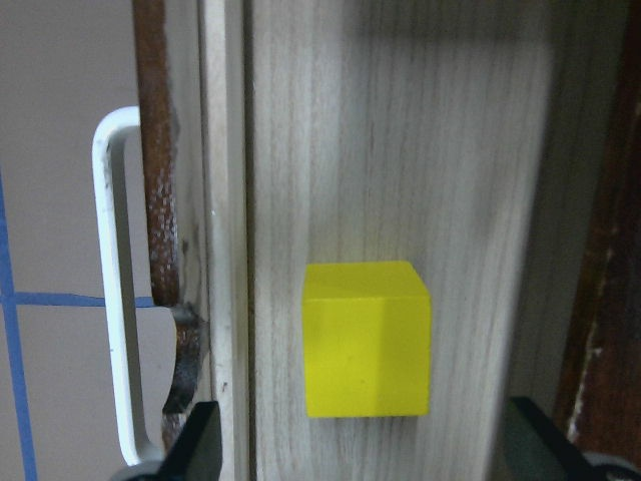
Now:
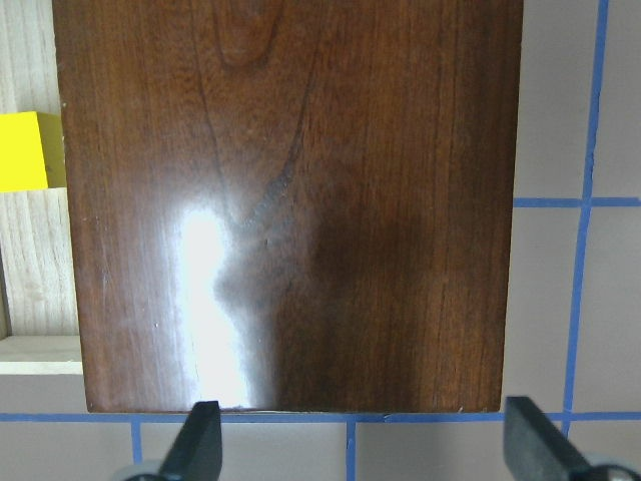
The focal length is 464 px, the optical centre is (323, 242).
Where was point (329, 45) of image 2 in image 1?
out of view
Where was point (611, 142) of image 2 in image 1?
out of view
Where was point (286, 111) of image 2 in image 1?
out of view
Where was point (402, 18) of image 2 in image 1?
out of view
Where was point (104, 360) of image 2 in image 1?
out of view
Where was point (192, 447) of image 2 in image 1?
on the gripper
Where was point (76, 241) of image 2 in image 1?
out of view
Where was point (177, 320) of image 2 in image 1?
out of view
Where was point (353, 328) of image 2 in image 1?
out of view
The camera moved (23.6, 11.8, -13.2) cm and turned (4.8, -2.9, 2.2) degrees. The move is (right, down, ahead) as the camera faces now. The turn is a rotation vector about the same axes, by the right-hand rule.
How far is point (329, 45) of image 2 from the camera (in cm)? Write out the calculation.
In image 1: out of view, so can't triangulate
Depth by eye ≈ 25.7 cm
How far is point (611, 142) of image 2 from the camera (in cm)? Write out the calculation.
In image 1: out of view, so can't triangulate
Depth by eye ≈ 47.3 cm
